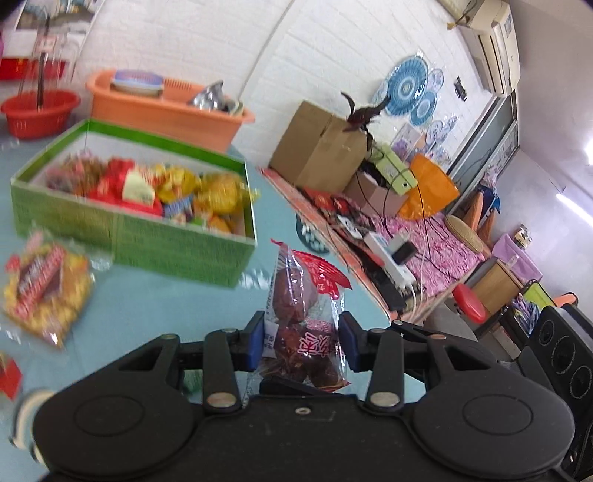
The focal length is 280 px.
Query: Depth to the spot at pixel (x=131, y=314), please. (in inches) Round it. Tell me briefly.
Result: Maybe 8 inches.
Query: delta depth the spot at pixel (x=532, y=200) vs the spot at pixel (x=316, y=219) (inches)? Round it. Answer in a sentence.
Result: The spot at pixel (x=532, y=200) is 73 inches farther back.
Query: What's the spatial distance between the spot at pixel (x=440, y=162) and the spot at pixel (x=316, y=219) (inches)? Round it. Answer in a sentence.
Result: It comes to 56 inches.
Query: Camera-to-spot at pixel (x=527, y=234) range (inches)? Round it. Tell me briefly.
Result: 103 inches from the camera.
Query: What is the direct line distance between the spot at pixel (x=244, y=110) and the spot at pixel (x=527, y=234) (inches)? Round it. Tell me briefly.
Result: Around 143 inches.
